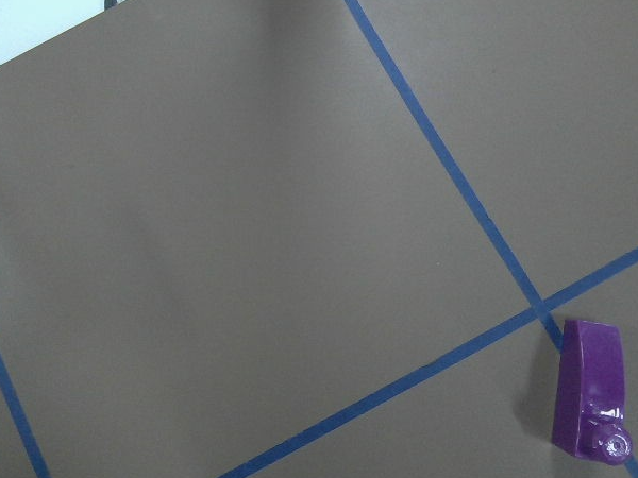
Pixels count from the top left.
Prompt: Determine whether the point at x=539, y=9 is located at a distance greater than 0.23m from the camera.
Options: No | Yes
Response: Yes

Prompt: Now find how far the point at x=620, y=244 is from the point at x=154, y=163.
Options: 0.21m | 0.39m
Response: 0.39m

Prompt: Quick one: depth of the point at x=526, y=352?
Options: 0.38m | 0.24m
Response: 0.38m

